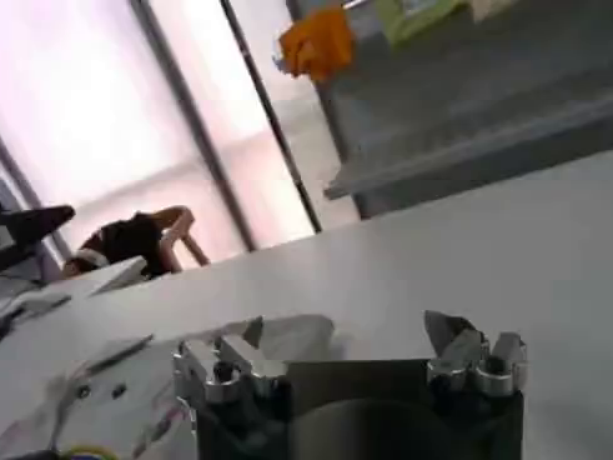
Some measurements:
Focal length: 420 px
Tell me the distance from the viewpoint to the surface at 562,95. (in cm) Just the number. 106
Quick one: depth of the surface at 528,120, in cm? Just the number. 99
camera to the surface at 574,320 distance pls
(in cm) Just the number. 26
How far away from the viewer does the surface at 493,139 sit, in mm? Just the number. 985
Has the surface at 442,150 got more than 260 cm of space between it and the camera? no
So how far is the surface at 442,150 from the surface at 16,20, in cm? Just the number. 212
